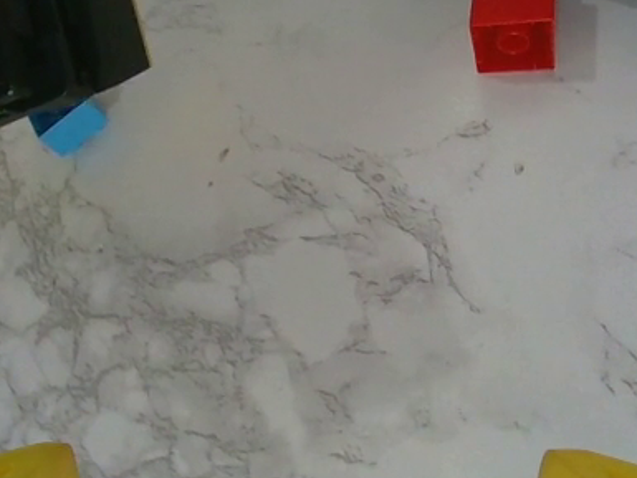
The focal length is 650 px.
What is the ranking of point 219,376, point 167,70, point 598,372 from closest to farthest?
point 598,372
point 219,376
point 167,70

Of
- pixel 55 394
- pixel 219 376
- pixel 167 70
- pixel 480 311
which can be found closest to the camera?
pixel 480 311

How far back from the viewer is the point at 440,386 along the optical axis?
23.5cm

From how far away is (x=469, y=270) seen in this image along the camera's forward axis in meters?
0.249

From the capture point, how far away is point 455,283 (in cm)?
24.8

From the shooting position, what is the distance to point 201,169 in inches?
12.21

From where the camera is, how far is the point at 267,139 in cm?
30.5

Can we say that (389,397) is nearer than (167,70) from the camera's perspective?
Yes

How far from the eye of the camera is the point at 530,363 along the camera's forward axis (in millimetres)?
228

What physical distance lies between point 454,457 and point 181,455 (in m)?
0.106

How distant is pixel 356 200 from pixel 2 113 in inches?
5.59

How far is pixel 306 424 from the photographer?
0.802ft

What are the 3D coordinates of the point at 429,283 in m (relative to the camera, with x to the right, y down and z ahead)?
(0.042, 0.017, 0.252)

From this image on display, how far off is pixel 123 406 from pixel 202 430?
0.040 m

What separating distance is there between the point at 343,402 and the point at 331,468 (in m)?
0.024

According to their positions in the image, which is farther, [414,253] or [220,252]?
[220,252]

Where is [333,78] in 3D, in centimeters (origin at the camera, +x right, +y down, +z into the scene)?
(0.7, -7.6, 30.7)

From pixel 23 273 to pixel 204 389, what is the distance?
0.404 feet

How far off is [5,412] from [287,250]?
0.148 meters

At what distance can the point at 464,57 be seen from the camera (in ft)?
0.947

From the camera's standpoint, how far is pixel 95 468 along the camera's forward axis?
26.4cm

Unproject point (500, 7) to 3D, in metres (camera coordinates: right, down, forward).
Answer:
(0.071, -0.091, 0.255)

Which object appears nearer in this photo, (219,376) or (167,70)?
(219,376)
